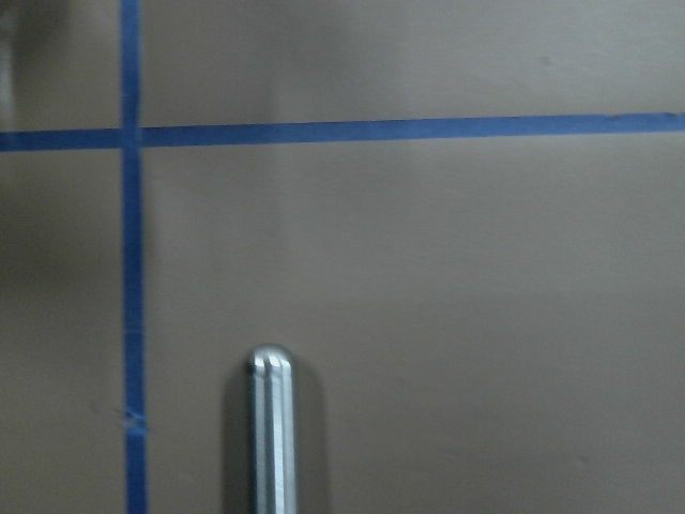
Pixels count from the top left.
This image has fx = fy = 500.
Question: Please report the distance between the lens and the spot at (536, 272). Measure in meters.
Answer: 0.228 m.

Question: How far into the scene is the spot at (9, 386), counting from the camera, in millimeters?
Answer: 228 mm.

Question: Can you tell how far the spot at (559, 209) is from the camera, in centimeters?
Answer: 23.0 cm.

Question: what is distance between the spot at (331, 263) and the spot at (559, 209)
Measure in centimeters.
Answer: 10.8 cm.

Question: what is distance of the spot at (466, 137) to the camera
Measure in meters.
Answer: 0.233 m.

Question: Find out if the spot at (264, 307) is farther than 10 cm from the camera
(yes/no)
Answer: Yes.

